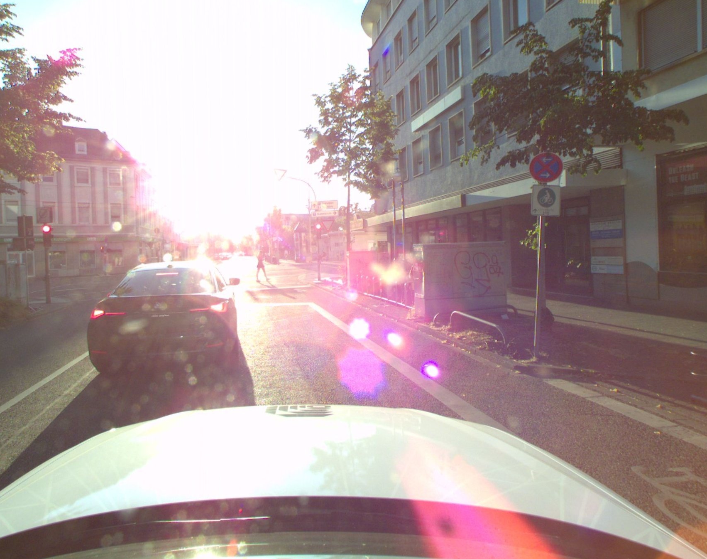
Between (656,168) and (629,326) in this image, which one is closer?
(629,326)

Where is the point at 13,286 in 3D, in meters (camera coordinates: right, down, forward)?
(-10.52, 0.27, 11.00)

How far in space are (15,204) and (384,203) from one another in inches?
1294

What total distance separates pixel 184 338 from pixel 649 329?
7.54 meters

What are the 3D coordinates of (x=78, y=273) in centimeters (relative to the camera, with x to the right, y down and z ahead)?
(-2646, -46, 3502)

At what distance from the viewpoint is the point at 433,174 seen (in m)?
18.9

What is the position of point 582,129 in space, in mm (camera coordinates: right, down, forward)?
(3184, -2131, 6191)

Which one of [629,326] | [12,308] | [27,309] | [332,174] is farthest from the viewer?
[332,174]

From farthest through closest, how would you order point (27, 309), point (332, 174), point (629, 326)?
point (332, 174)
point (27, 309)
point (629, 326)

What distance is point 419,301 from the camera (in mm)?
9429

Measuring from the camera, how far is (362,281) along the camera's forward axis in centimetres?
1491

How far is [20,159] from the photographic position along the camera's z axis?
887 centimetres

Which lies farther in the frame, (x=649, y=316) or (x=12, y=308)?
(x=12, y=308)

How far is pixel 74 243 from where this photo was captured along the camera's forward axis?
34641mm

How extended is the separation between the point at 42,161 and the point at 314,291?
10.1 m

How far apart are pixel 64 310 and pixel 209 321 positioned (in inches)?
422

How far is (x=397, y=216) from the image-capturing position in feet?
61.2

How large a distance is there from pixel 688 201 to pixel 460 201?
560cm

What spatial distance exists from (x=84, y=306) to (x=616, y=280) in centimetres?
1568

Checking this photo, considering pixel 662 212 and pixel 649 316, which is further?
pixel 662 212

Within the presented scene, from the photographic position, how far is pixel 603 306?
1025 centimetres

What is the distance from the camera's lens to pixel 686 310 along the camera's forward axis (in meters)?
9.39

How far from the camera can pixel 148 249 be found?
43.6 metres
